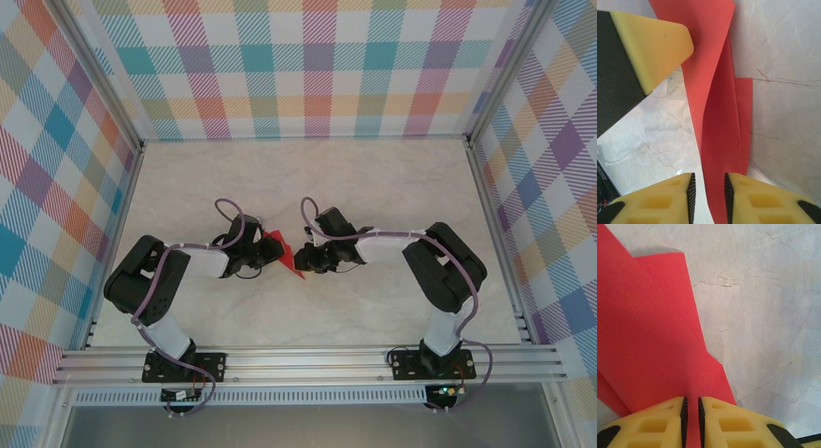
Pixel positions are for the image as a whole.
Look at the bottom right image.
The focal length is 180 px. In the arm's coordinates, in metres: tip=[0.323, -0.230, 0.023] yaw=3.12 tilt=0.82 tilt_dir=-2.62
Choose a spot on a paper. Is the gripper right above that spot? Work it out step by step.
Paper: pixel (638, 331)
Spot straight below the gripper: (685, 402)
Offset right in the image ≈ -0.026 m
Offset up in the image ≈ 0.038 m
Image right, in the arm's axes = (cos(yaw), sin(yaw)) = (cos(3.12), sin(3.12)) = (-1.000, 0.022)
Image up, in the arm's axes = (-sin(yaw), cos(yaw)) = (-0.022, -1.000)
Move = offset right × image right + offset up × image up = -0.026 × (-1.000, 0.022) + 0.038 × (-0.022, -1.000) = (0.025, -0.039) m
Target = tip + move = (0.323, -0.230) + (0.025, -0.039) = (0.348, -0.269) m
Length of the move = √(0.025² + (-0.039)²) = 0.046 m
Lined up (within 0.02 m)? 0.046 ≥ 0.02, so no
